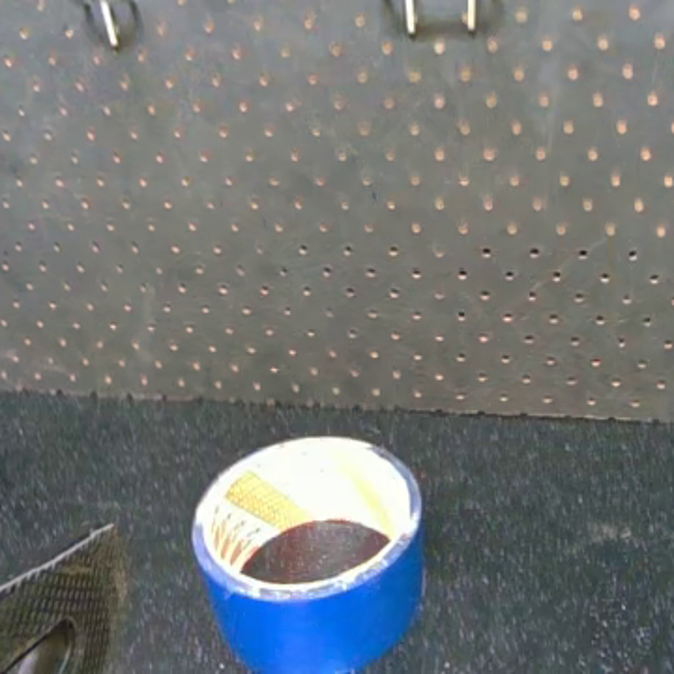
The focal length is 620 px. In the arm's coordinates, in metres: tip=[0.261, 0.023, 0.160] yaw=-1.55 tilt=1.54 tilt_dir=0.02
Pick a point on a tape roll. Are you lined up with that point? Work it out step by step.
Tape roll: pixel (311, 551)
Going straight down, the gripper lands: below the image
Gap right in the image ≈ -0.052 m
Gap up in the image ≈ 0.131 m
Image right, in the arm's axes = (cos(yaw), sin(yaw)) = (cos(-1.55), sin(-1.55)) = (0.021, -1.000)
Image up, in the arm's axes = (-sin(yaw), cos(yaw)) = (1.000, 0.021)
Move = gap right · image right + gap up · image up = -0.052 · (0.021, -1.000) + 0.131 · (1.000, 0.021) = (0.130, 0.055) m
Goal = tip + move = (0.261, 0.023) + (0.130, 0.055) = (0.391, 0.078) m
Distance to move = √(0.130² + 0.055²) = 0.141 m
Lined up (within 0.02 m)? 0.141 ≥ 0.02, so no
